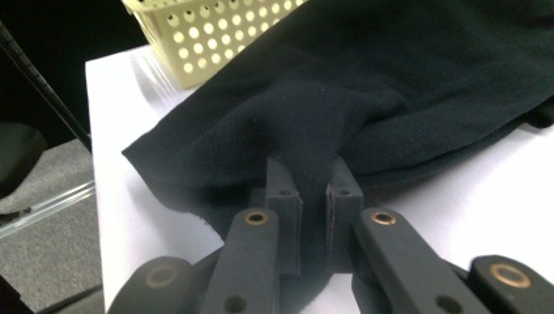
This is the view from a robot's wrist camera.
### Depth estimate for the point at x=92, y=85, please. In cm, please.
33.9 cm.

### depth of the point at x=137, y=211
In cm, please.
19.0 cm.

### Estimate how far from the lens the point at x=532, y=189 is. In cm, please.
16.5 cm.

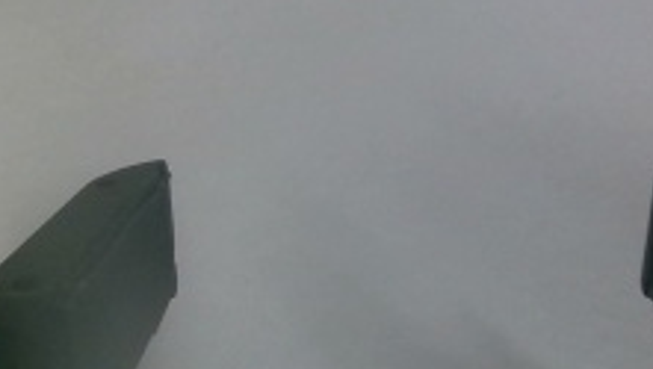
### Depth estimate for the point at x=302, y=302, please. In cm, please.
15.1 cm.

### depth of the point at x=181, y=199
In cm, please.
17.4 cm.

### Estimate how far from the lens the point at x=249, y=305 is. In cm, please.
15.2 cm.

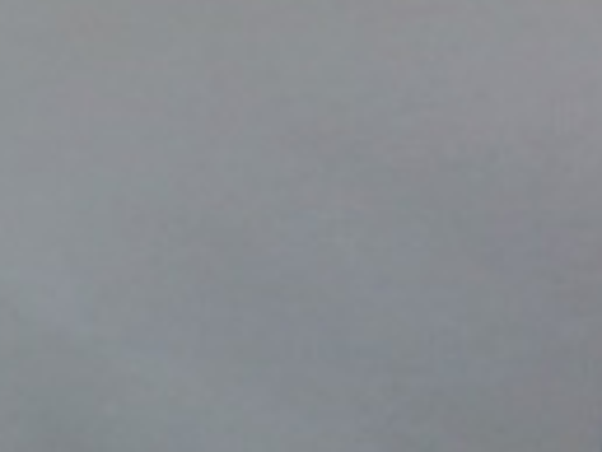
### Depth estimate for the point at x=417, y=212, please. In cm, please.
15.6 cm.

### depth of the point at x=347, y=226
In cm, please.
15.3 cm.

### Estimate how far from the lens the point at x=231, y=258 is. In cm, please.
14.9 cm.

